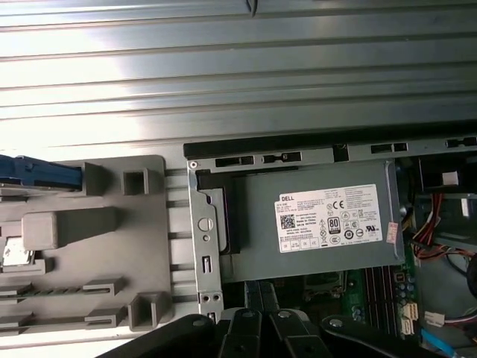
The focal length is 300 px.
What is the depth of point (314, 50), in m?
0.384
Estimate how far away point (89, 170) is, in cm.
33.4
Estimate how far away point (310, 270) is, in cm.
21.6
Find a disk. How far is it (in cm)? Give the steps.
Position in the image: (36, 174)
Opposite edges: (40, 186), (41, 160)
Size in pixels = sqrt((41 - 40)**2 + (186 - 160)**2) = 26 px
Physical size ~ 2.3 cm
Distance from the camera = focal length * physical size / size in pixels = 300 * 2.3 / 26 = 26.5 cm
